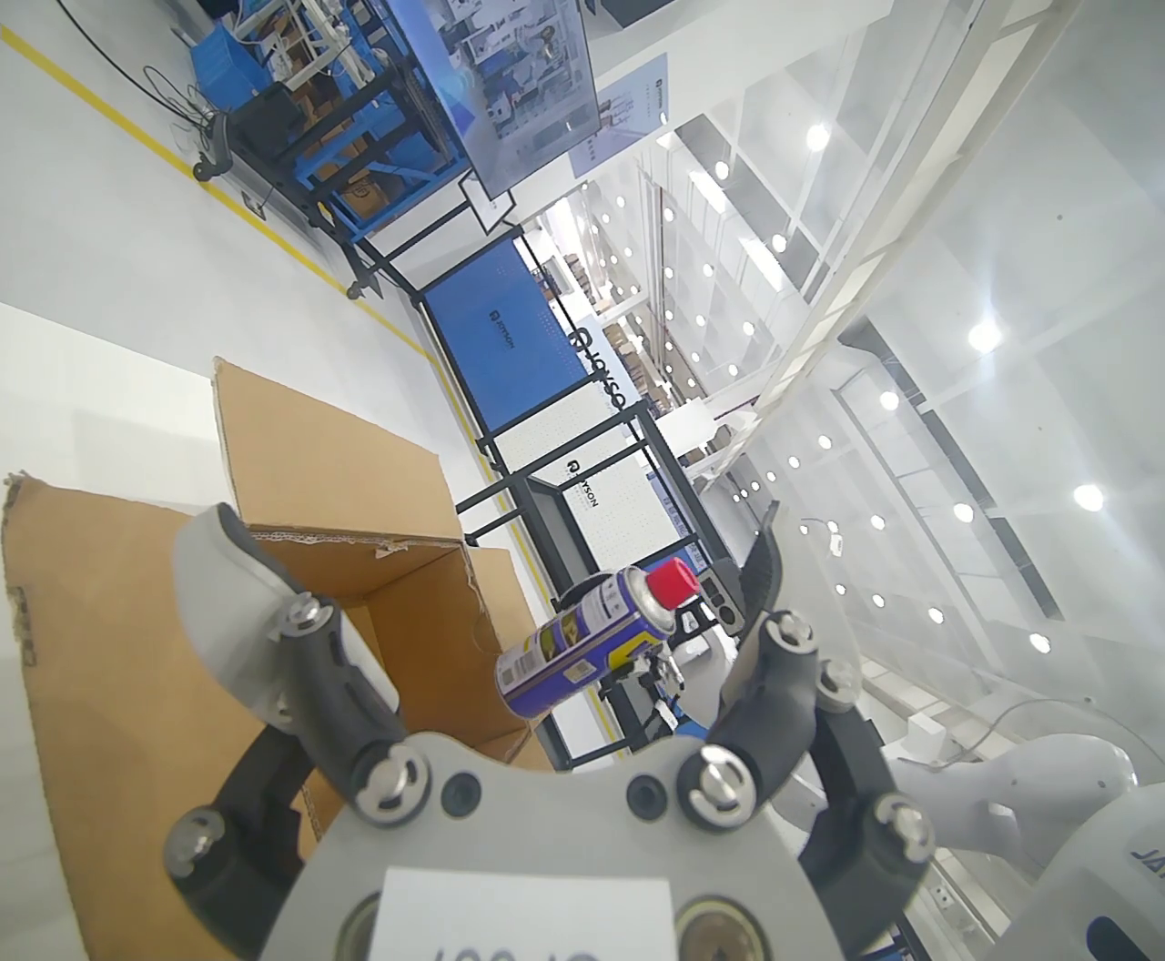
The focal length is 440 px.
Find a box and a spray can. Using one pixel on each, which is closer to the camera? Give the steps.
Box: at (126, 653), depth ≈ 15.6 cm
Spray can: at (595, 642), depth ≈ 34.1 cm
Depths: 15.6 < 34.1
Closer to the camera: box
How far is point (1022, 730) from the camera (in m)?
4.15
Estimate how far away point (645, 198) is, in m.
4.83
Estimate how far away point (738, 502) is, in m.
6.01
